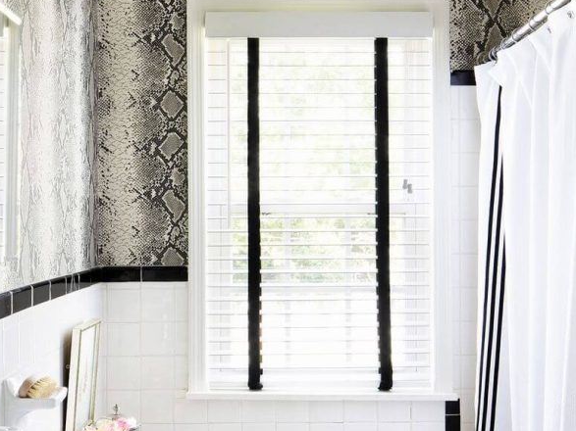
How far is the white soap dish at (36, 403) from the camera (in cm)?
185.7
